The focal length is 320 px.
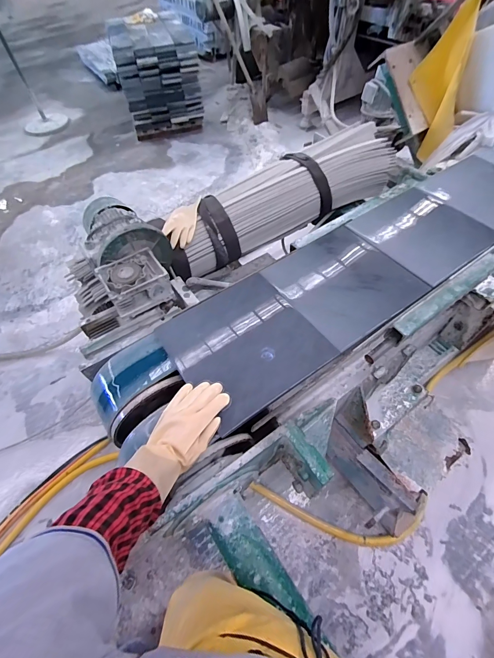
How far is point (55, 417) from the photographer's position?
52.91 inches

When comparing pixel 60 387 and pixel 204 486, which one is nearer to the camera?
pixel 204 486

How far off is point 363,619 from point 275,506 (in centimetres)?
40.9

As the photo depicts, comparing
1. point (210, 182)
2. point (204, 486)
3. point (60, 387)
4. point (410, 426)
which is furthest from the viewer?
point (210, 182)

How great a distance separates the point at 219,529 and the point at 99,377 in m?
0.412

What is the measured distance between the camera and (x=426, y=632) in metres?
0.986

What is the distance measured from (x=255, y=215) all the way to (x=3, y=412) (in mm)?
1317

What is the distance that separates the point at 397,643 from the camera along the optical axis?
3.181 feet

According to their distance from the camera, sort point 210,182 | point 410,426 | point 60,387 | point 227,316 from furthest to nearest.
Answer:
1. point 210,182
2. point 60,387
3. point 410,426
4. point 227,316

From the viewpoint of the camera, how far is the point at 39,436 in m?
1.306

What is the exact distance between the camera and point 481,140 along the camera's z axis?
1.112 metres

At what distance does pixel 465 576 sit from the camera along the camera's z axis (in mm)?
1070

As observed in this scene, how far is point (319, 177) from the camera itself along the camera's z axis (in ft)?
3.542

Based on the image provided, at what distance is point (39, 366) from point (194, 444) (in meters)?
1.251

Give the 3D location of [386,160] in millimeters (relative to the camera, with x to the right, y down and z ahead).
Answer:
(492, -595, 1118)

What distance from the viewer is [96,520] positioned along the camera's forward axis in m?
0.316

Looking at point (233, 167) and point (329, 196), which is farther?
point (233, 167)

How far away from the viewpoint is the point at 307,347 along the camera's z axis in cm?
70.1

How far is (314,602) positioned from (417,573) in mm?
366

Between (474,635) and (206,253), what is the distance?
58.10 inches

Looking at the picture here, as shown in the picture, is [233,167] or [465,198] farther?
[233,167]

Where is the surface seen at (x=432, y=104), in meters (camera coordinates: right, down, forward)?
(0.687, -0.832, 1.169)

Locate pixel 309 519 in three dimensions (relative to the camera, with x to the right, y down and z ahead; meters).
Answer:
(0.229, 0.698, 1.157)
